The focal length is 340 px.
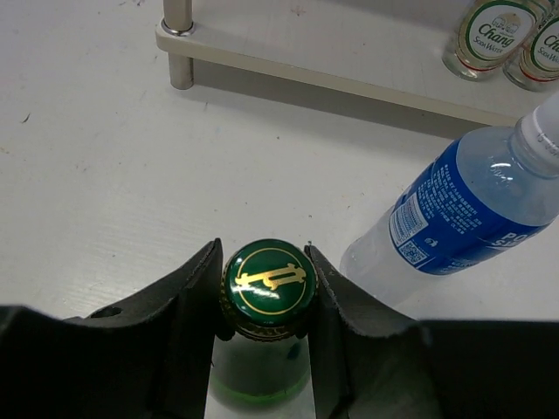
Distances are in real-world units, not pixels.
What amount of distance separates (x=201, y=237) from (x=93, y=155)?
127 mm

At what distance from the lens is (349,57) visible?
1.126 ft

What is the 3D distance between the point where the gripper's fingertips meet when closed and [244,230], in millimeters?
156

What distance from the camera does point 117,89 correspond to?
349 millimetres

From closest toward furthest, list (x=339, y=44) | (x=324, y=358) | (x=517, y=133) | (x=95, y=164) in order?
(x=324, y=358)
(x=517, y=133)
(x=95, y=164)
(x=339, y=44)

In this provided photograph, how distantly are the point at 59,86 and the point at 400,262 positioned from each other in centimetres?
35.5

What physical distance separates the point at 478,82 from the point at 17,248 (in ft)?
1.51

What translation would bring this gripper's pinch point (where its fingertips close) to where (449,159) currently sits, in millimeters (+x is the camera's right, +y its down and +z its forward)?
(92, -44, 22)

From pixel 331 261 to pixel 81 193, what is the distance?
0.737 ft

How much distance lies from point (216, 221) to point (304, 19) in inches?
9.20

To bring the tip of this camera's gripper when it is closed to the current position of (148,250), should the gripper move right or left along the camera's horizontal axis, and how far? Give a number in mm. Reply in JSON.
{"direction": "left", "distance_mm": 100}

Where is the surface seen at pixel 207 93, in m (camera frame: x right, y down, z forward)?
(-0.077, -0.128, 0.369)

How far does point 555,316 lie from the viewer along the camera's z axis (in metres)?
0.32

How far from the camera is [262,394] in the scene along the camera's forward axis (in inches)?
5.26

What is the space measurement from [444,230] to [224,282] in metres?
0.12

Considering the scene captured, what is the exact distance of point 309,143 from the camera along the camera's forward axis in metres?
0.36

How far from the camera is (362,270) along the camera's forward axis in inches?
10.36

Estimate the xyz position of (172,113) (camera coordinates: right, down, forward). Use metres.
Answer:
(-0.108, -0.101, 0.348)

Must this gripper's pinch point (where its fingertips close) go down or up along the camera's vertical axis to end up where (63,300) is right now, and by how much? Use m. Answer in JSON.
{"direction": "down", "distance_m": 0.048}

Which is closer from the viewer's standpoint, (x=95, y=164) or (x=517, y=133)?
(x=517, y=133)

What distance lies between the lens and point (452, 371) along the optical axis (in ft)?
0.10

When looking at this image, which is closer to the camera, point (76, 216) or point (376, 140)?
point (76, 216)

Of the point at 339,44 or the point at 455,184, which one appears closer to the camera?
the point at 455,184

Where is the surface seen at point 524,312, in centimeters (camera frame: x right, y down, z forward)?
(23.2, 9.5, 31.9)

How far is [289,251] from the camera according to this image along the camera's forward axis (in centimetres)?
12.0

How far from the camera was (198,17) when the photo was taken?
32.6 cm

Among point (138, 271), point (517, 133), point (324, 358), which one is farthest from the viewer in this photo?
point (138, 271)
